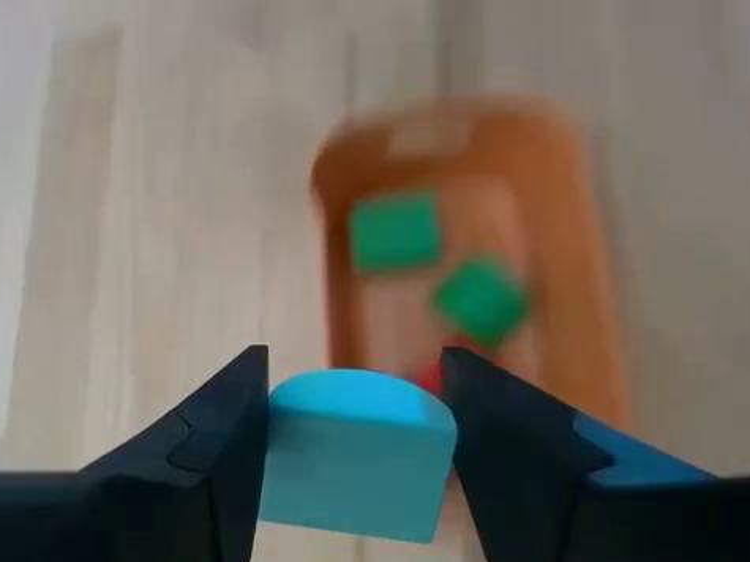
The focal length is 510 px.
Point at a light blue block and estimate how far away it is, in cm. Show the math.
Location: (363, 431)
Edge pixels: (270, 439), (450, 465)
Apparent span = sqrt((450 - 270)^2 + (465 - 439)^2) = 182 px
True span: about 3.4 cm
Distance = focal length * true span / apparent span = 510 * 3.4 / 182 = 9.5 cm
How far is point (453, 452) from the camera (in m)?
0.10
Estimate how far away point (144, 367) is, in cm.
26.4
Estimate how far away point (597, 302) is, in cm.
18.1
